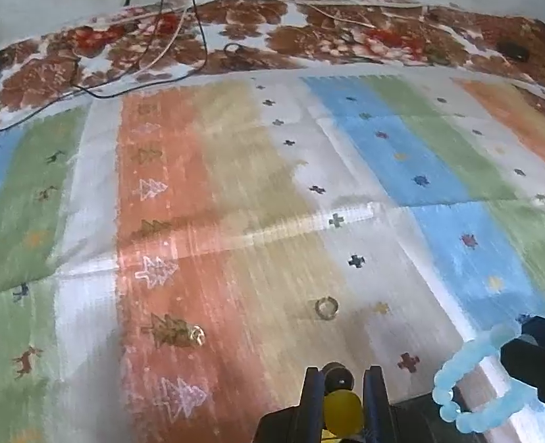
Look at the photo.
Report the depth value at the spot at <68, 9>. [inches] Tell me briefly.
Answer: Approximately 32.8 inches.
Less than 20 inches from the camera: is that where the spot at <544, 3> is?
Answer: No
Of the two, the spot at <186, 363> and the spot at <145, 60>, which is closest to the camera? Tell me briefly.
Answer: The spot at <186, 363> is in front.
Checking: how far is the spot at <276, 293> from my camera right now? [inches] Tell me briefly.
Answer: Maybe 14.4 inches.
Can you tell how far the spot at <149, 212> is from the camera? [inches] Tell me briefly.
Answer: 17.4 inches or so.
Find the distance between the spot at <186, 363> and the spot at <276, 293>. [inches] Tell me briefly.
Answer: Best guess: 4.1 inches.
